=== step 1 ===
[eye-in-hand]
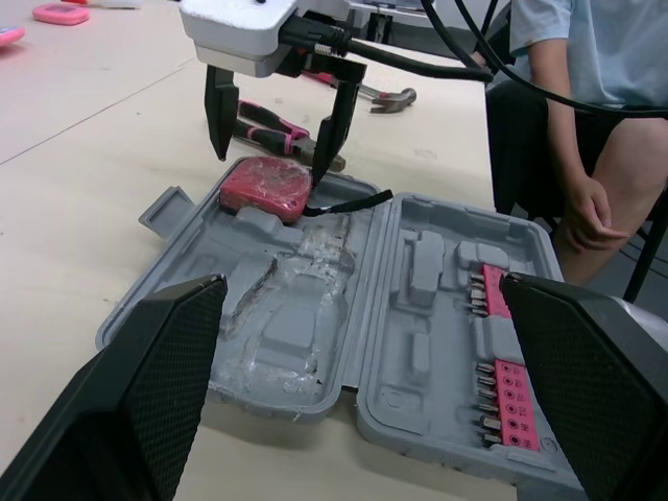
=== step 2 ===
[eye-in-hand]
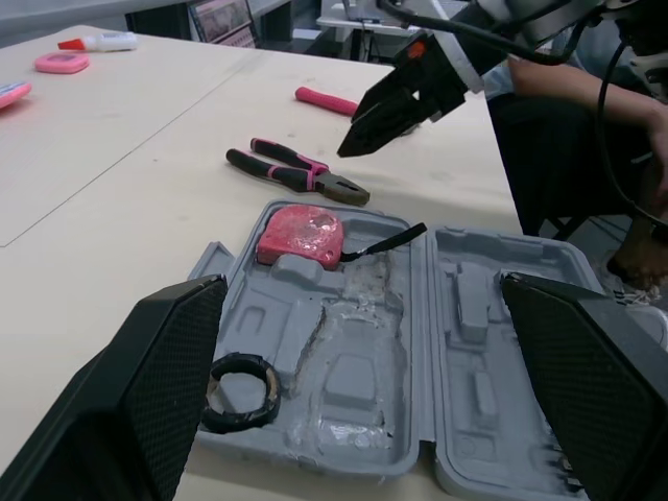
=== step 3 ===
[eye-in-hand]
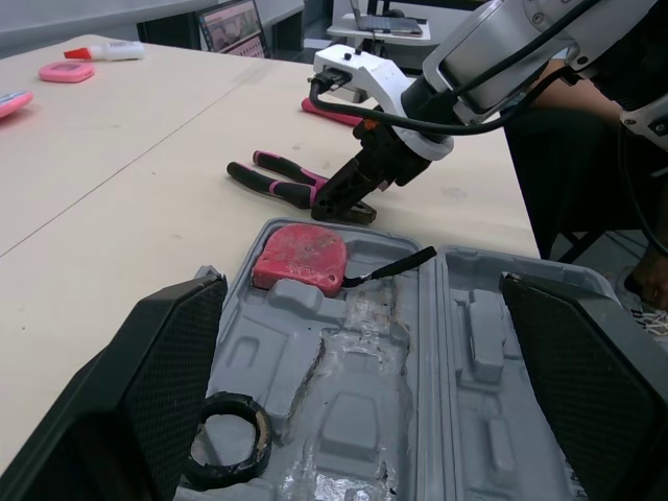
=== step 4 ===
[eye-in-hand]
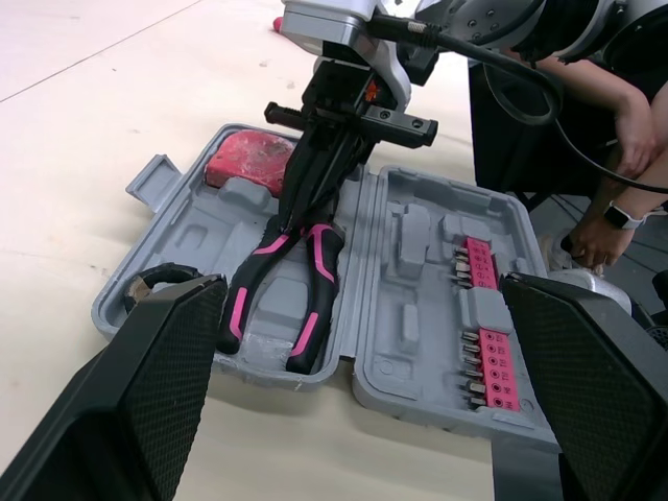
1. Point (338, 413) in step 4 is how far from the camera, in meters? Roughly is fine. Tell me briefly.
That's 0.20 m.
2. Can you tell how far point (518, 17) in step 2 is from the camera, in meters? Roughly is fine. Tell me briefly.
Its depth is about 0.27 m.
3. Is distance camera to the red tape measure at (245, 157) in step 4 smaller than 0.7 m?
Yes
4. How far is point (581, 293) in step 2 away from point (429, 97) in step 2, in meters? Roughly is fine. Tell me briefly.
About 0.26 m, straight-line.
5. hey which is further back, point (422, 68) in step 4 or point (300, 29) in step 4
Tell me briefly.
I think point (422, 68) in step 4.
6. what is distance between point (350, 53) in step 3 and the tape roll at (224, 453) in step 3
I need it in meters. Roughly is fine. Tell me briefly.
Roughly 0.27 m.
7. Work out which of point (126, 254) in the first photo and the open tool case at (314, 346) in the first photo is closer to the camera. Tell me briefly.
The open tool case at (314, 346) in the first photo, it seems.
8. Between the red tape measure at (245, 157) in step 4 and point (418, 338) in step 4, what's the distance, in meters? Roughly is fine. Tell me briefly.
0.17 m
